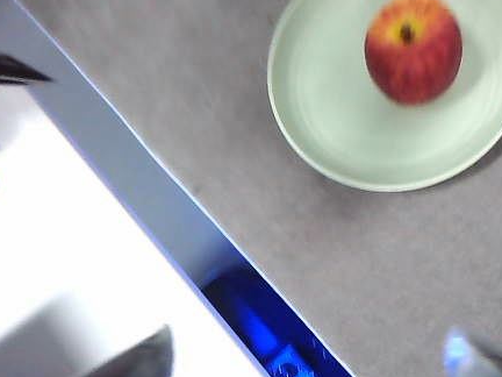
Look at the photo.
forward reach from the gripper tips to the apple: 27.0 centimetres.
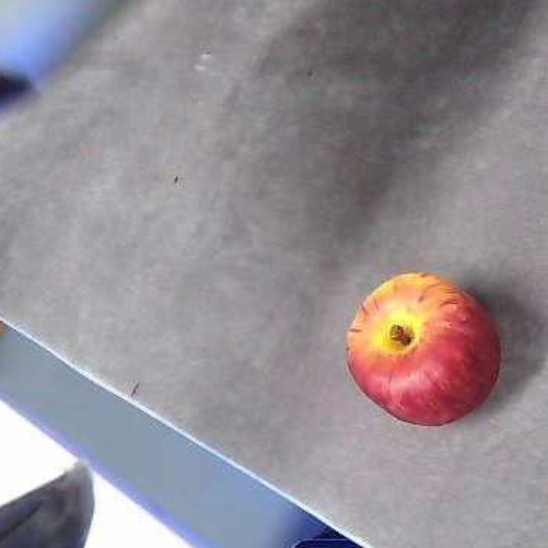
forward reach from the gripper tips to the apple: 16.8 centimetres.
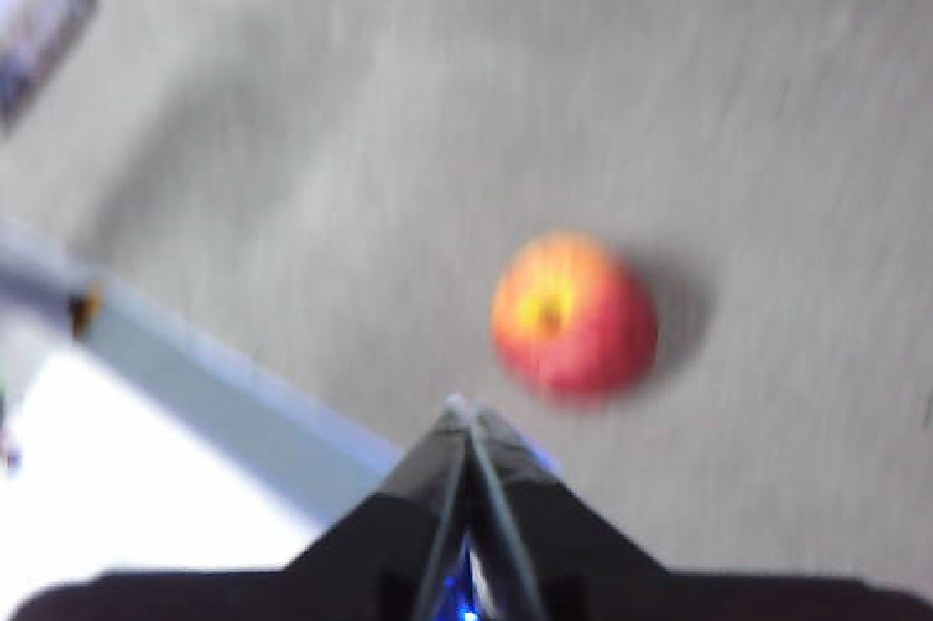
forward reach from the gripper tips to the apple: 16.9 centimetres.
